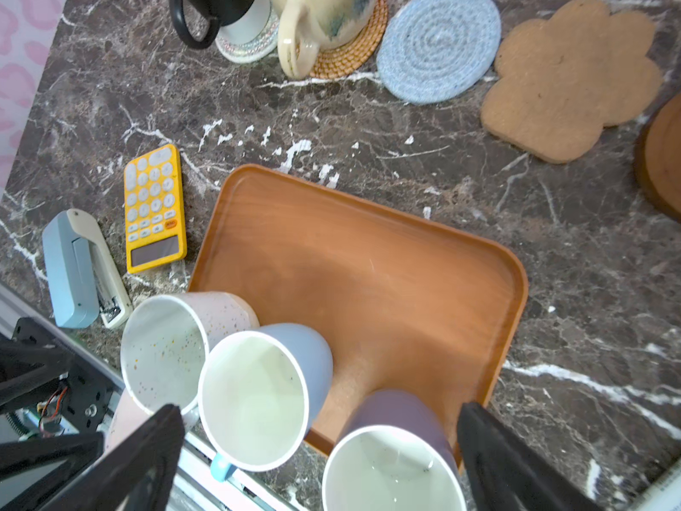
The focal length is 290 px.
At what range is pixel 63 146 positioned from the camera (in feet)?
1.312

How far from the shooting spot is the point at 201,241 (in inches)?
12.97

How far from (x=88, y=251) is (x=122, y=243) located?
0.121ft

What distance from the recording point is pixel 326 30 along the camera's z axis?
253 mm

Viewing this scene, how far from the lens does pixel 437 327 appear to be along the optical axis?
0.854ft

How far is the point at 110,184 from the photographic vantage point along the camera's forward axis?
1.218 ft

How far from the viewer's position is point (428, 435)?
0.614ft

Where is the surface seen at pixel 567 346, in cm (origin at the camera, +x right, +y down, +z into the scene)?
(17.8, 6.8, 24.2)

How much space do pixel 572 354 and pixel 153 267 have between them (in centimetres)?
43.3

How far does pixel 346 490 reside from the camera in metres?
0.207

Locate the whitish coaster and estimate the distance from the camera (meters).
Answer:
[261, 44], 0.323 meters

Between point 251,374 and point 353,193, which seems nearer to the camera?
point 251,374

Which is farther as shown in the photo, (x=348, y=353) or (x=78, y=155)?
(x=78, y=155)

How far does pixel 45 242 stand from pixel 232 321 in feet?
0.939

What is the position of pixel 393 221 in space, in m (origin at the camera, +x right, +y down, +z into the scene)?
(0.048, -0.030, 0.275)

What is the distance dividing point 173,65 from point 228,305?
31.9 centimetres

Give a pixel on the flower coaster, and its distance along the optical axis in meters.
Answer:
(566, 80), 0.250 meters

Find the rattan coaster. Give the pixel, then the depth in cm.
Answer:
(358, 53), 29.7 cm

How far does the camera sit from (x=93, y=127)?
388mm

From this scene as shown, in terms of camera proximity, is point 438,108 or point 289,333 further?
point 438,108
